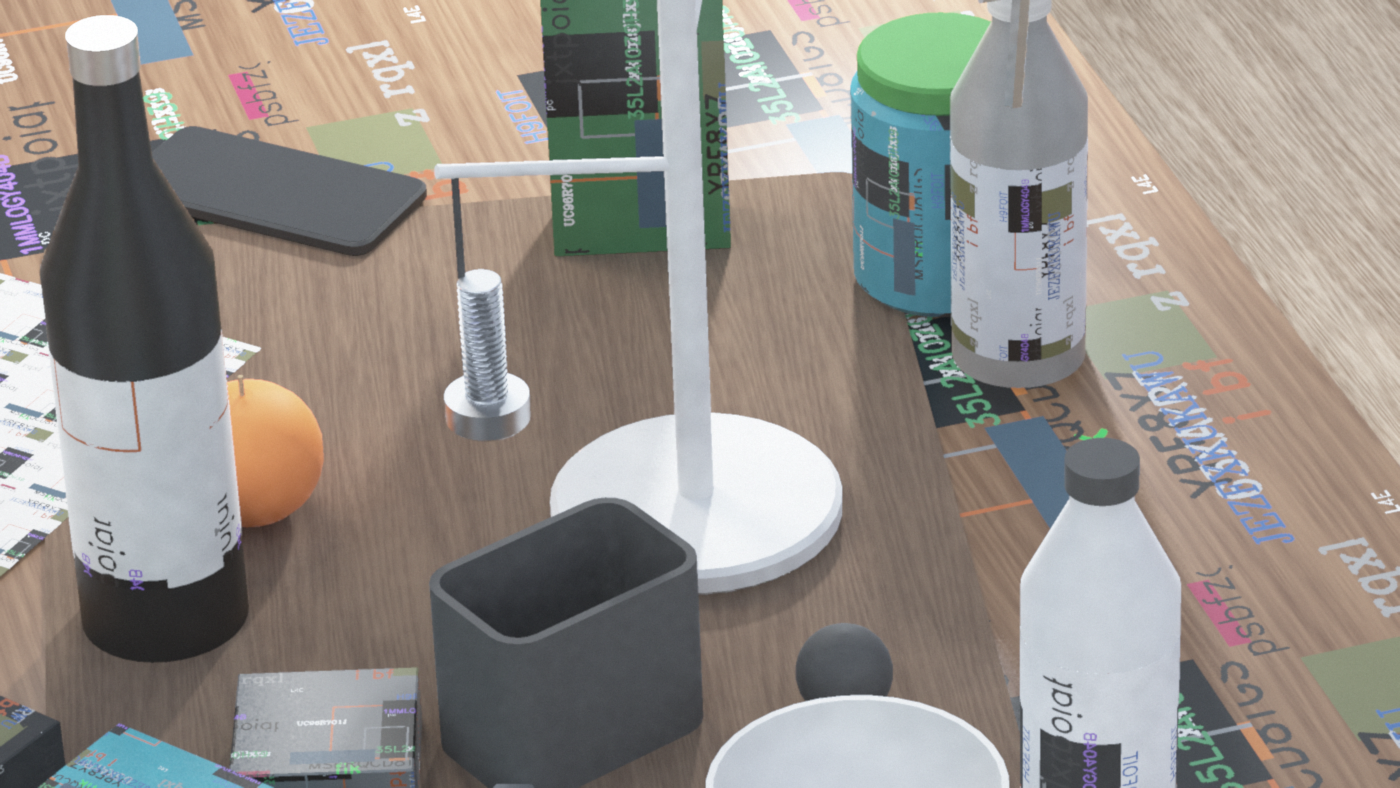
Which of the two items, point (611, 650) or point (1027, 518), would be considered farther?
point (1027, 518)

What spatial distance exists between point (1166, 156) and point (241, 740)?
6.466 feet

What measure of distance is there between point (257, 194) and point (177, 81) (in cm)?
14.9

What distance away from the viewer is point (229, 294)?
2550mm

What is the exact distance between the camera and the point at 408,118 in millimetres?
2696

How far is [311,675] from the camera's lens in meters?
2.228

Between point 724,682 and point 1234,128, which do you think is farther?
point 1234,128

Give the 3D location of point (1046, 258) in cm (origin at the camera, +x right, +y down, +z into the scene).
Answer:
(16.4, -6.4, 242.0)

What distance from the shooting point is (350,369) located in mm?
2488

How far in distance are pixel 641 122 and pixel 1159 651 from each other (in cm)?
57.1

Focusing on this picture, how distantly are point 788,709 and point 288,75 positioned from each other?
2.266 ft

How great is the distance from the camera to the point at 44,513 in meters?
2.391

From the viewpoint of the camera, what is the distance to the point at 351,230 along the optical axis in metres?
2.582

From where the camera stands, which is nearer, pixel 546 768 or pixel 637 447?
pixel 546 768

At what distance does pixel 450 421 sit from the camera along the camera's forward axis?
2278mm

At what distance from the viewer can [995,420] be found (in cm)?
243.4

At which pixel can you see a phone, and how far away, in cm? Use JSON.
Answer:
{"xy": [286, 190], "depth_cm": 261.7}

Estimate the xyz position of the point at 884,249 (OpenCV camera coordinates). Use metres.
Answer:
(0.090, -0.071, 2.494)
